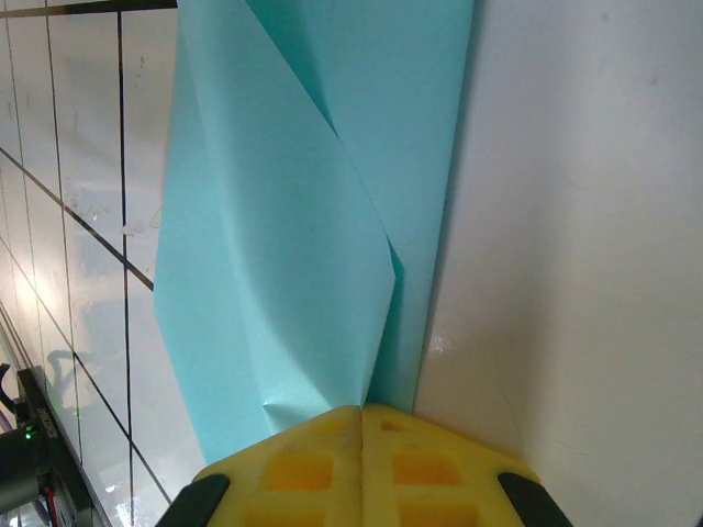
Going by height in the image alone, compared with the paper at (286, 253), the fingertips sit lower.
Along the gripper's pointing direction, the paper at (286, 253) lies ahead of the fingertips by 0.016 m.
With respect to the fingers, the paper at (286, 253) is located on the left.
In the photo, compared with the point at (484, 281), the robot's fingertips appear lower.
